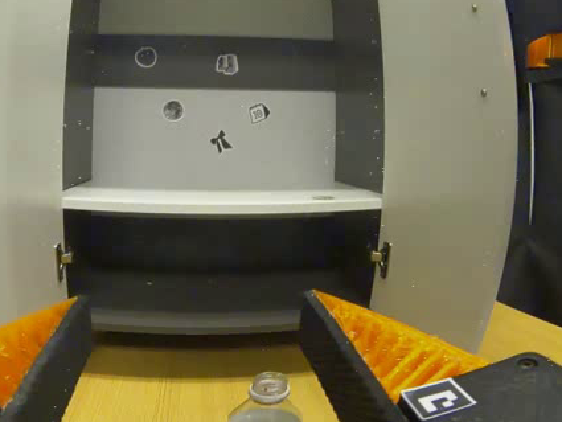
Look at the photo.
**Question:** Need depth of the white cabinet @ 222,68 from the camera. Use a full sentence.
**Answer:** The distance from the camera to the white cabinet @ 222,68 is 0.746 meters.

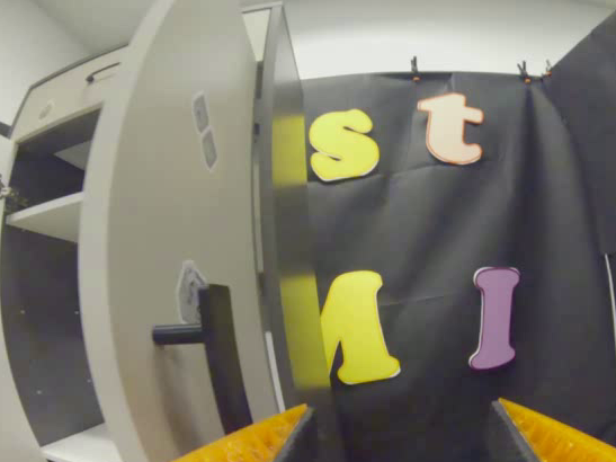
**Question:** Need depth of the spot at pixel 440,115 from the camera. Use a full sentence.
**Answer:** The distance from the camera to the spot at pixel 440,115 is 0.938 meters.

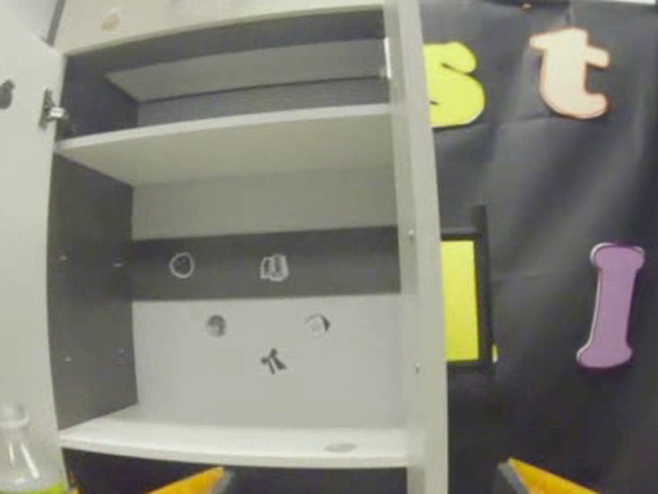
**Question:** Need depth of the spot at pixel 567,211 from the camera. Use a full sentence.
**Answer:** The distance from the camera to the spot at pixel 567,211 is 1.028 meters.

